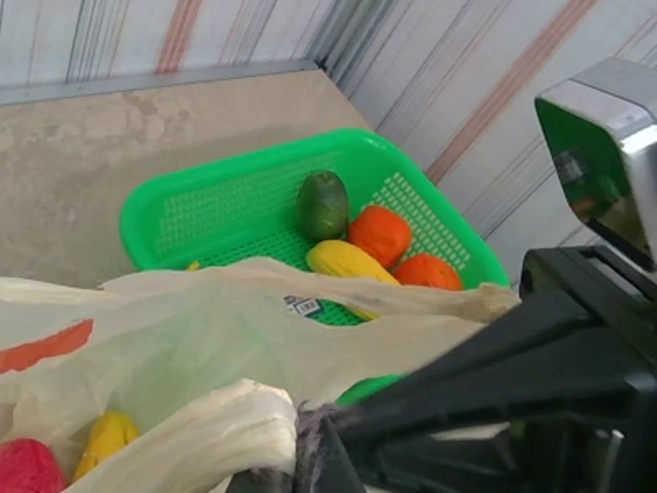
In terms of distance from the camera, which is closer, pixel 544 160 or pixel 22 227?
pixel 22 227

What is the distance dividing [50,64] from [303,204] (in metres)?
0.33

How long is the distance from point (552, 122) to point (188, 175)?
44.9 cm

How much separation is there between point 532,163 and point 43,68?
2.031 feet

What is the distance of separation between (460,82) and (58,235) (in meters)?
0.58

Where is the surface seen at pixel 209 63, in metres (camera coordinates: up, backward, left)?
(0.255, -0.873, 0.166)

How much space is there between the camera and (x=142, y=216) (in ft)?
1.74

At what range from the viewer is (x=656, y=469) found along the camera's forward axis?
0.16m

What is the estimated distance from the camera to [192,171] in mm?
580

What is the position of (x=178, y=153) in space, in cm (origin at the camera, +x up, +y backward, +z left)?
(10.7, -72.2, 17.3)

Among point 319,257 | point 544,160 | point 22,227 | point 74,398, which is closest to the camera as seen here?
point 74,398

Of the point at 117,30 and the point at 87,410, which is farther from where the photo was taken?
the point at 117,30

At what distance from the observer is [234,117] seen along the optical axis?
81.0cm

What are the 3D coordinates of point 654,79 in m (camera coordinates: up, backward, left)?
(0.040, -0.155, -0.077)

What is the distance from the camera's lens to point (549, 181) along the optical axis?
0.85 meters

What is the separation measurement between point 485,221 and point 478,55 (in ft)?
0.75

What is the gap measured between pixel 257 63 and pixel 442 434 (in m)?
0.83

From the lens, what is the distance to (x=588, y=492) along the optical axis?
0.549 ft

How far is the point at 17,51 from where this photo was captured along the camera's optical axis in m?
0.66

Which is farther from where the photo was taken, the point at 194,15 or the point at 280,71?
the point at 280,71

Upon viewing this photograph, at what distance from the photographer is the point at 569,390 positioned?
0.518 feet

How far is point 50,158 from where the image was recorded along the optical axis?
0.63m

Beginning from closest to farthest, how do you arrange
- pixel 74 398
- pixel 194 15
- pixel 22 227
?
pixel 74 398
pixel 22 227
pixel 194 15
